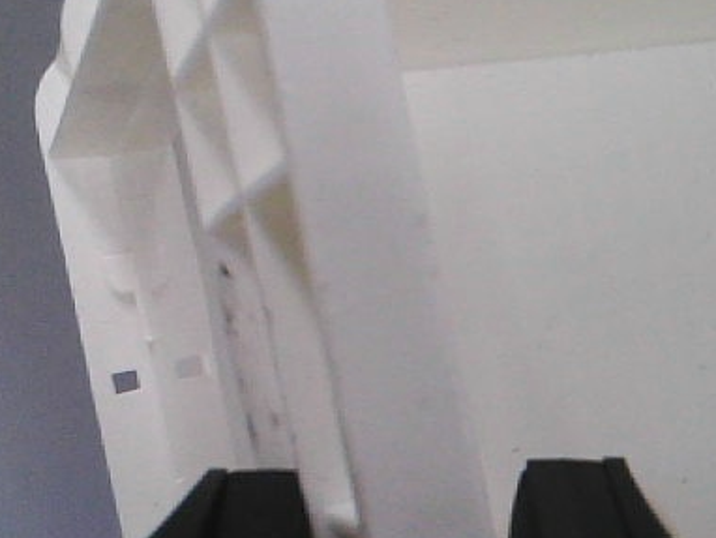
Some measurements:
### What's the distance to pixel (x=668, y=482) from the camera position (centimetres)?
37.5 cm

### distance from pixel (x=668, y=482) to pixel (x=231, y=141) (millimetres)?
305 mm

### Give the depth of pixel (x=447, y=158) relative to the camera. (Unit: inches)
14.0 in

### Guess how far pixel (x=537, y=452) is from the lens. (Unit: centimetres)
36.0 cm

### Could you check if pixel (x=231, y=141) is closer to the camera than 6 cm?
No

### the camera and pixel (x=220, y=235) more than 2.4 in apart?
Yes

